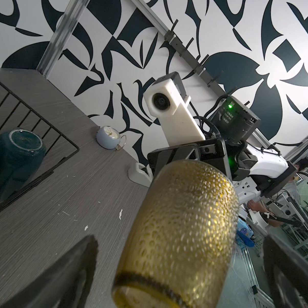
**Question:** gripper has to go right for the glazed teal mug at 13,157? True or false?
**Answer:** False

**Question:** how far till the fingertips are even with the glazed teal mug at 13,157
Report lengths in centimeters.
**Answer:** 18.3 centimeters

